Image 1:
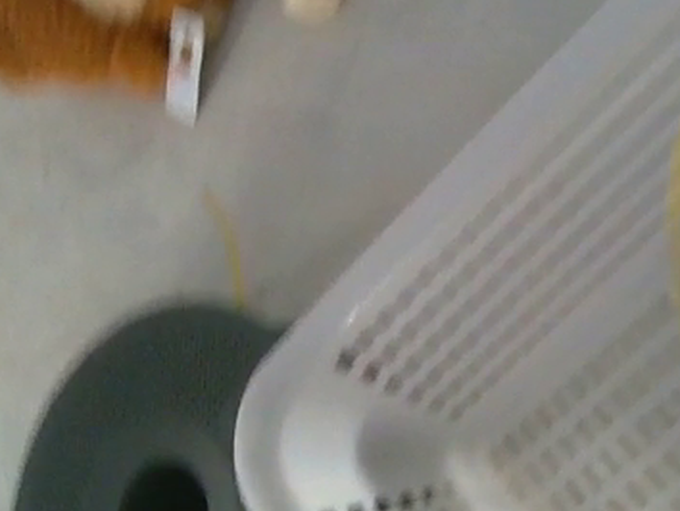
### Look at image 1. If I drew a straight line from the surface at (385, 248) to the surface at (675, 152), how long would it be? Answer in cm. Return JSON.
{"value_cm": 11.2}

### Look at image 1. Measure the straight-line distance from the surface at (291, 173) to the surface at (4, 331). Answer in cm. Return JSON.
{"value_cm": 25.4}

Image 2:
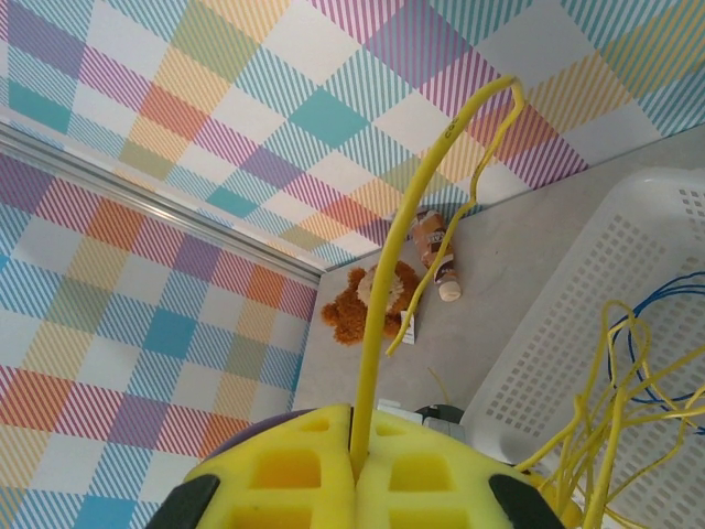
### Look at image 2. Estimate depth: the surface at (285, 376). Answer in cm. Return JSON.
{"value_cm": 102.4}

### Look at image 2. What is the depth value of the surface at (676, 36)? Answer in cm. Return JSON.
{"value_cm": 41.6}

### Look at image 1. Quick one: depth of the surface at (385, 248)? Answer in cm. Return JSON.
{"value_cm": 25.3}

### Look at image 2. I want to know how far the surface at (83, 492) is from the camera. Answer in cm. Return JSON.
{"value_cm": 73.9}

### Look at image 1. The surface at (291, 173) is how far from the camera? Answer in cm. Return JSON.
{"value_cm": 43.2}

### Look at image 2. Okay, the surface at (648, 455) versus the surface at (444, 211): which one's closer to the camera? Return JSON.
{"value": "surface at (648, 455)"}

